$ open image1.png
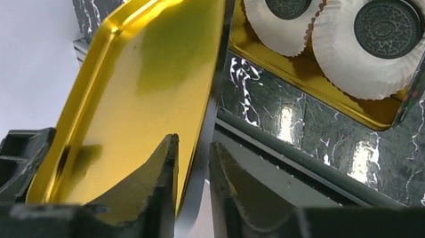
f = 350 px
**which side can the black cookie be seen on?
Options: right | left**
right

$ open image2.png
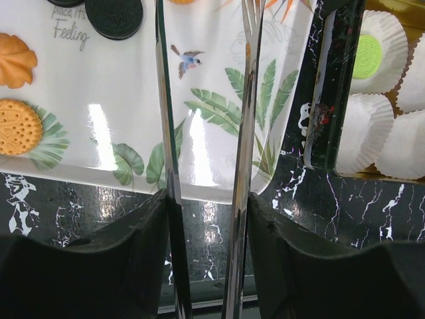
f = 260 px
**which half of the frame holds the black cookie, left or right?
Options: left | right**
left

